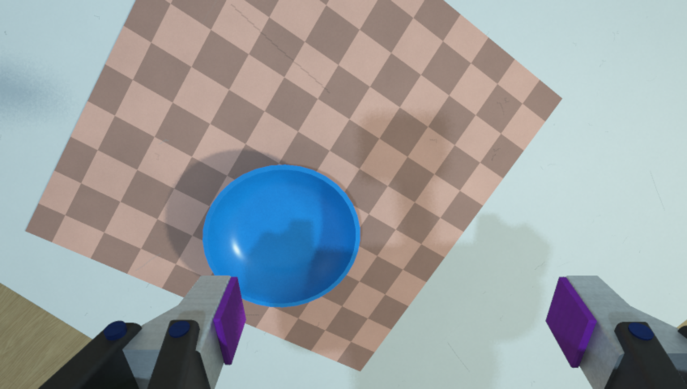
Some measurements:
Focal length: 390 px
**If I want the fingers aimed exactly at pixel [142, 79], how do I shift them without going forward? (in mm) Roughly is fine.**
Left 134 millimetres, then up 30 millimetres

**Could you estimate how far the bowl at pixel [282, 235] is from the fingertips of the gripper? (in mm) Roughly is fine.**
162 millimetres

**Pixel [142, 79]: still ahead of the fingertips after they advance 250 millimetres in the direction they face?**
No

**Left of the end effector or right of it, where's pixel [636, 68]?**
Right

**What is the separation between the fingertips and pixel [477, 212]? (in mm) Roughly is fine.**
194 millimetres

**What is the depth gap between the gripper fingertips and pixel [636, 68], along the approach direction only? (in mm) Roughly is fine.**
200 millimetres

